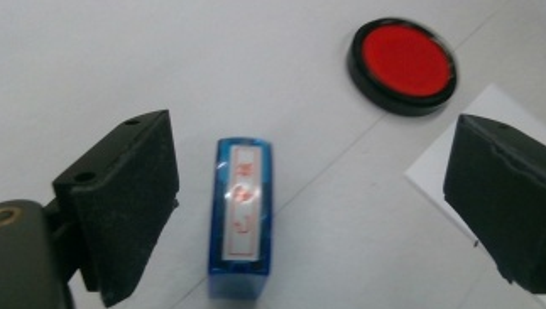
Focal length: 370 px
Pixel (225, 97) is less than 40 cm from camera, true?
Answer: Yes
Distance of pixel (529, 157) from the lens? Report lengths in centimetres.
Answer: 7.7 cm
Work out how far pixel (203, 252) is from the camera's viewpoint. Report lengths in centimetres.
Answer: 16.1 cm
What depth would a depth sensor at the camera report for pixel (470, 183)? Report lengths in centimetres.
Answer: 9.4 cm
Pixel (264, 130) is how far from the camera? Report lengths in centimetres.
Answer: 19.5 cm
